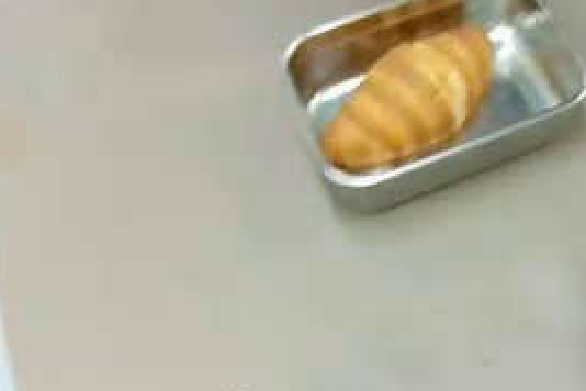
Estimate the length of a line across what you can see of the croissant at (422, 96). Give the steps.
Real span ≈ 11.8 cm
Endpoints: (327, 128), (490, 74)
Apparent span = √((490 - 327)² + (128 - 74)²) = 172 px
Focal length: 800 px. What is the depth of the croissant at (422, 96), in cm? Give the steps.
Distance from the camera = focal length × real span / apparent span = 800 × 11.8 / 172 = 54.9 cm
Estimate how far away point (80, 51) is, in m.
0.605
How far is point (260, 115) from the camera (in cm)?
56.6
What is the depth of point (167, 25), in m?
0.612
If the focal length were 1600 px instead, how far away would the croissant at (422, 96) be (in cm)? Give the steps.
Distance from the camera = focal length × real span / apparent span = 1600 × 11.8 / 172 = 109.8 cm
